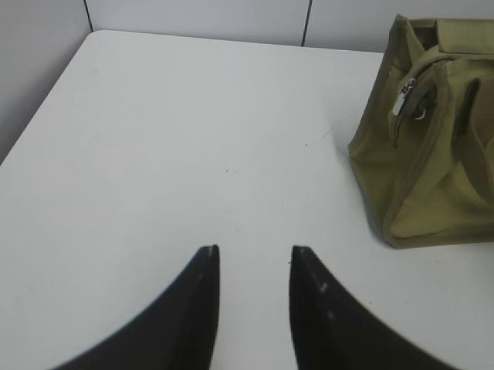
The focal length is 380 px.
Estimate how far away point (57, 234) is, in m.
0.42
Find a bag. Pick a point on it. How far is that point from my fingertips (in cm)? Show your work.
Where the fingertips would meet: pixel (256, 276), depth ≈ 12.0 cm
Bag: pixel (421, 148), depth ≈ 38.0 cm
Forward = object depth − fingertip depth = 38.0 − 12.0 = 26.0 cm
Right of the fingertips ≈ 16.9 cm
Down from the fingertips ≈ -5.8 cm
Total distance = √(forward² + right² + down²) = √(26.0² + 16.9² + (-5.8)²) = 31.5 cm
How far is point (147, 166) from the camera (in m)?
0.51
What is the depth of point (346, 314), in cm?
8.0
